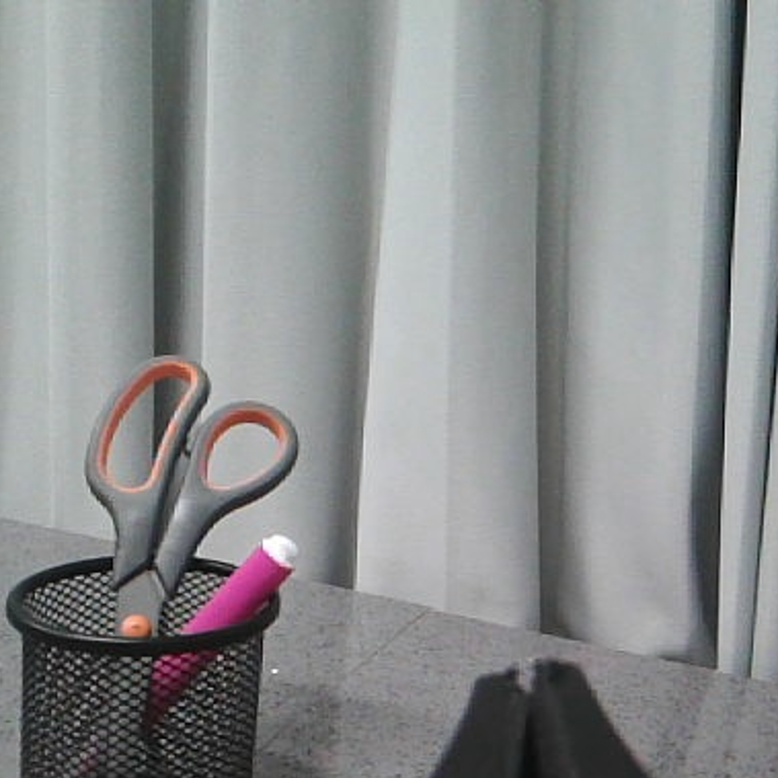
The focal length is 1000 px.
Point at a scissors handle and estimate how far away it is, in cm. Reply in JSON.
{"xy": [136, 508], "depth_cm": 39.1}
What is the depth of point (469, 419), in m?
0.626
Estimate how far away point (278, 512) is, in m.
0.701
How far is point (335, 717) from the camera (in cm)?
49.2
